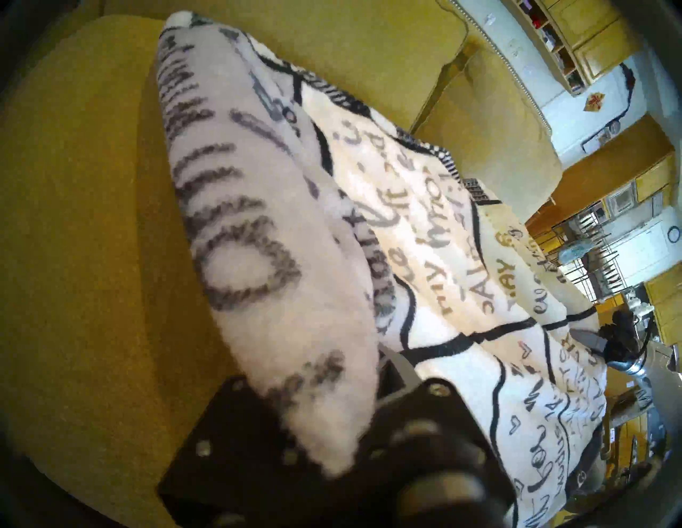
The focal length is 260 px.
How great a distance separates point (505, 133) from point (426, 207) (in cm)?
47.5

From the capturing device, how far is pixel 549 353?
11.90 inches

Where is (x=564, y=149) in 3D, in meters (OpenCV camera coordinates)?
(2.644, -1.362, 2.586)

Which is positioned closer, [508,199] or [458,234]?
[458,234]

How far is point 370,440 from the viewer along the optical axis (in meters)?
0.061

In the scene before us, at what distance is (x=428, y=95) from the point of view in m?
0.505

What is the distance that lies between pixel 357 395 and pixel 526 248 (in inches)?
21.72

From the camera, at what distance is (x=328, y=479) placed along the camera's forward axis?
51 mm

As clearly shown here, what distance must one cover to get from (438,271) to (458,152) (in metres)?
0.477

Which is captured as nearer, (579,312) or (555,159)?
(579,312)

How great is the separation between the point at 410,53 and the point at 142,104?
17.75 inches

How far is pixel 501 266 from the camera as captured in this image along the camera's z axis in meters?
0.370

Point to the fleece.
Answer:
[280, 294]

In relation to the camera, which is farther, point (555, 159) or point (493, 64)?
point (555, 159)

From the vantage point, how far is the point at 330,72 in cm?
38.8

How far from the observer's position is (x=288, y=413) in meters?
0.066

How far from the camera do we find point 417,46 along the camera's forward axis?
1.339 ft

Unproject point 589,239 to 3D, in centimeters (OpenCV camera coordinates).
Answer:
(271.6, -27.1, 239.9)
